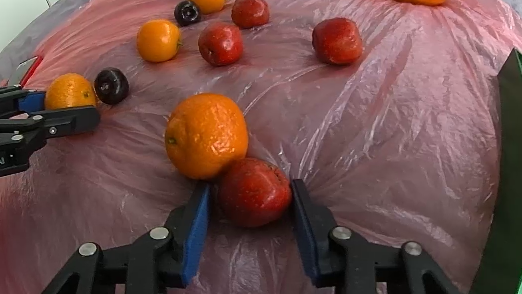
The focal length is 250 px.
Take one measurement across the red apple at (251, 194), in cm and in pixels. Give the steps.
True span ≈ 3.0 cm
Endpoints: (230, 220), (275, 166)
Span in pixels = √((275 − 230)² + (220 − 166)²) = 70 px
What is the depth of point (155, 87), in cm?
16.2
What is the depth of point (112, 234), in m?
0.097
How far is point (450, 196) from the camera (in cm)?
8.7
